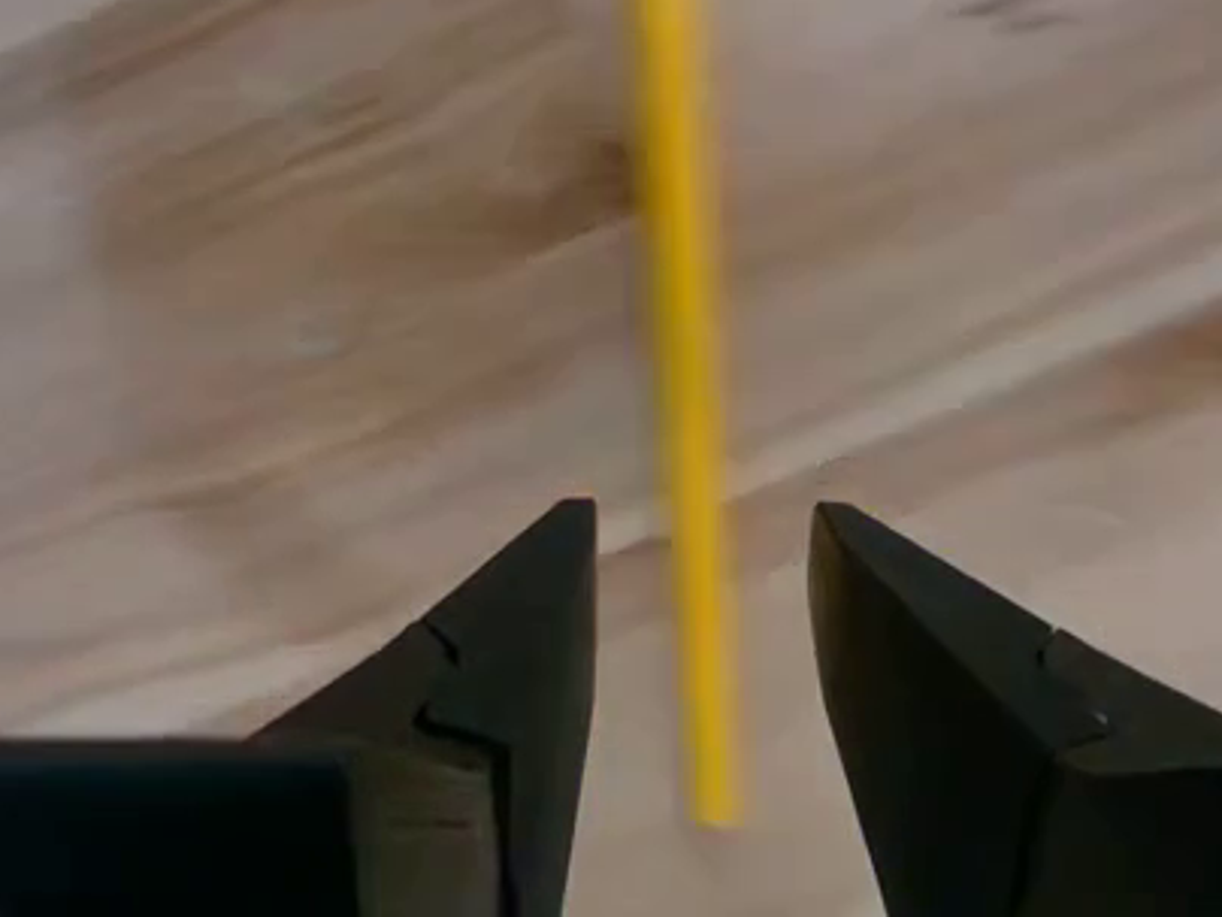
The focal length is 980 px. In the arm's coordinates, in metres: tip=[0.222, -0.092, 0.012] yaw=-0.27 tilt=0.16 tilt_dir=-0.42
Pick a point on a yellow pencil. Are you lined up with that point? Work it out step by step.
Yellow pencil: at (679, 282)
Where the gripper would land: (674, 451)
Error right in the picture: about 0.001 m
Error up in the picture: about 0.024 m
Picture right, in the arm's axes = (cos(yaw), sin(yaw)) = (cos(-0.27), sin(-0.27)) = (0.964, -0.267)
Picture up, in the arm's axes = (-sin(yaw), cos(yaw)) = (0.267, 0.964)
Move = error right * picture right + error up * picture up = 0.001 * (0.964, -0.267) + 0.024 * (0.267, 0.964) = (0.007, 0.023) m
Target = tip + move = (0.222, -0.092) + (0.007, 0.023) = (0.229, -0.069) m
Distance to move = sqrt(0.007^2 + 0.023^2) = 0.024 m
Lined up (within 0.02 m)? 0.024 >= 0.02, so no
